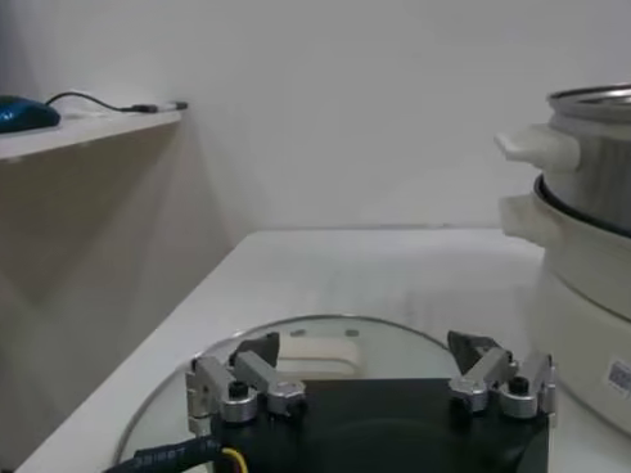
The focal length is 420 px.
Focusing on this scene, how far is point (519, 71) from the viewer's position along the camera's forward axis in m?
0.572

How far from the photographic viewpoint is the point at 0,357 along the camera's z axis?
948 millimetres

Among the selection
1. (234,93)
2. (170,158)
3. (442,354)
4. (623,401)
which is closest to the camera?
(623,401)

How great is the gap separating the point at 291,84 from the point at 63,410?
887 mm

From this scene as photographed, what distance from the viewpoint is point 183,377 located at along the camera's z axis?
0.386 metres

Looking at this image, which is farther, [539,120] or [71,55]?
[71,55]

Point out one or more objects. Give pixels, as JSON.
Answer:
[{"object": "glass lid", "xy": [315, 332]}]

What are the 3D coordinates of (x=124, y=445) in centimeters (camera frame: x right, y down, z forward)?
(-14.1, 15.4, 31.7)

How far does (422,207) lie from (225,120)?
34.5cm

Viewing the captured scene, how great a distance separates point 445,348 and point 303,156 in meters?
0.404

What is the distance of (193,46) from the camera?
0.653 meters

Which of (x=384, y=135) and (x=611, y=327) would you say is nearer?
(x=611, y=327)

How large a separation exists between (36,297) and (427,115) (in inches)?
32.21

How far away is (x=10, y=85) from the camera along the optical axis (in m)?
0.731

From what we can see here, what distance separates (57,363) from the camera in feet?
3.037

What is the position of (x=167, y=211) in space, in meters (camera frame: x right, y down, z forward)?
(-0.259, -0.044, 0.761)

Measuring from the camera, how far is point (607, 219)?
9.82 inches

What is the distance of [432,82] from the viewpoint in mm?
602
